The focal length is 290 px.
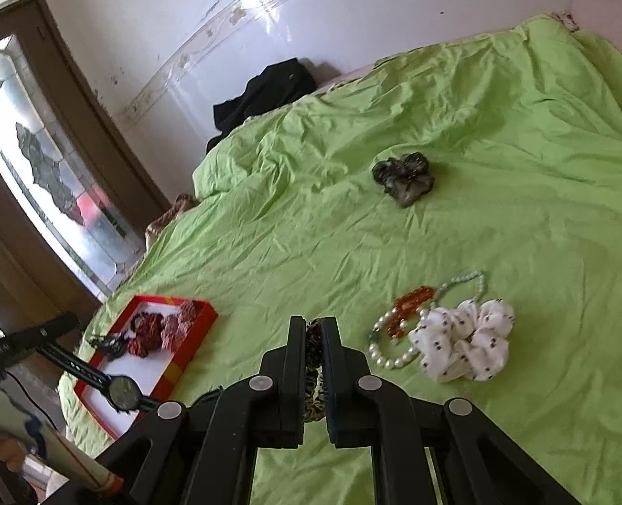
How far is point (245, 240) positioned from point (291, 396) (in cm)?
54.7

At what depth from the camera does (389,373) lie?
250 mm

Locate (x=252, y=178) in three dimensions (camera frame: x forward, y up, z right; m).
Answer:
(0.669, 0.175, -0.138)

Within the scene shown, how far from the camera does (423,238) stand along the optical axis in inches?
14.04

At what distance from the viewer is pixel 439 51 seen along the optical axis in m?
0.430

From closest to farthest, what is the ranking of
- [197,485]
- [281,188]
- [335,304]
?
[197,485] → [335,304] → [281,188]

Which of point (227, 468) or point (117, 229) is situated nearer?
point (227, 468)

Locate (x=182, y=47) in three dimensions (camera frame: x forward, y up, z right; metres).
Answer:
(0.817, 0.759, -0.477)

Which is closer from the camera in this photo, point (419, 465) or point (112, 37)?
point (419, 465)

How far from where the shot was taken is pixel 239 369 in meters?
0.335

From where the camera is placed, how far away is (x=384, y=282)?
33.8 cm

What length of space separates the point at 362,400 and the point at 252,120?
76.4 cm

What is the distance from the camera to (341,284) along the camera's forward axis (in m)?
0.372

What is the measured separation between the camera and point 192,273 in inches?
22.89

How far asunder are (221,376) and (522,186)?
477mm

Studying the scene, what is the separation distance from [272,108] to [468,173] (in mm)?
542

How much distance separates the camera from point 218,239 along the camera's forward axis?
65.3cm

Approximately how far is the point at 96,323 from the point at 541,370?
2.943 feet

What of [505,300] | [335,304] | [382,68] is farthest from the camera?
[382,68]

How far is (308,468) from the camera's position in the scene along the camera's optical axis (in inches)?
8.04

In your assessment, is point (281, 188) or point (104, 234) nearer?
point (281, 188)

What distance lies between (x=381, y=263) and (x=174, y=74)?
1.104 m

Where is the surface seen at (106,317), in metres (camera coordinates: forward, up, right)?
(0.619, -0.172, -0.535)
